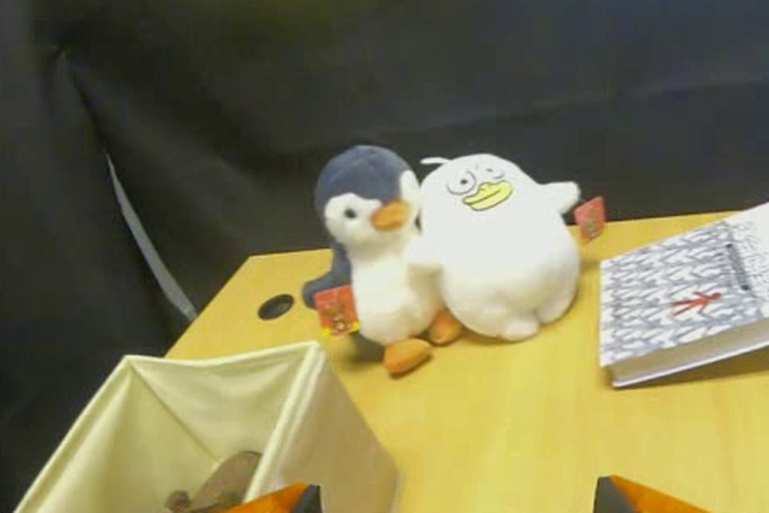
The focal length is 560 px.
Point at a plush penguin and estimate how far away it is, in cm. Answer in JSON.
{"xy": [368, 184], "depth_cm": 49.8}
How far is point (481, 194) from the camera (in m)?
0.529
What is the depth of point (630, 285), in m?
0.518
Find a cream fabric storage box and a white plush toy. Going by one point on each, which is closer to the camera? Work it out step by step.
Cream fabric storage box: pixel (177, 416), depth ≈ 41.2 cm
White plush toy: pixel (498, 247), depth ≈ 51.3 cm
Depths: 41.2 < 51.3
Closer: cream fabric storage box
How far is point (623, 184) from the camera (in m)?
0.670
